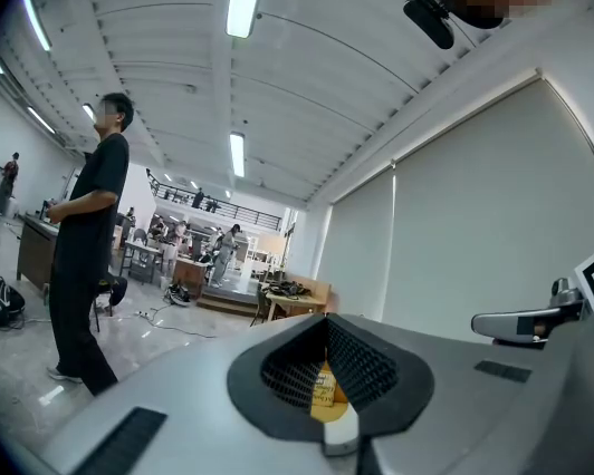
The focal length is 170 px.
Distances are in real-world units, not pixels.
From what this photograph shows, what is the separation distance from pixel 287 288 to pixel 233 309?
4.962ft

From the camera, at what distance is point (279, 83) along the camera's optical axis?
137.1 cm

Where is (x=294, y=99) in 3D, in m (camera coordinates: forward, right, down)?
(1.549, -0.078, -1.515)

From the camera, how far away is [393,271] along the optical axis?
4.683 ft

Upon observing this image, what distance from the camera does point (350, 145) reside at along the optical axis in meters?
2.039

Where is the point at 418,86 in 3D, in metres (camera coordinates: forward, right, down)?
(0.958, 1.053, -1.392)

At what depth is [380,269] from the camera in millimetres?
1615

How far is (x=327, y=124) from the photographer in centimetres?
178.0

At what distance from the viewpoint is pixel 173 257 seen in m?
3.808

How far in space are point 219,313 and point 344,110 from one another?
366.0 centimetres

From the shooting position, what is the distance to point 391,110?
1329mm

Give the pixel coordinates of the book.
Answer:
[323,387]

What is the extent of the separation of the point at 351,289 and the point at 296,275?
184.0cm

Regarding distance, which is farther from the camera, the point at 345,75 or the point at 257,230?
the point at 257,230

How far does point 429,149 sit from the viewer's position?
1219 mm

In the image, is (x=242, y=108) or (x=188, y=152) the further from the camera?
(x=188, y=152)

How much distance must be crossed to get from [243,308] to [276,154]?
2.980 metres

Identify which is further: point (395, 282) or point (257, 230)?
point (257, 230)
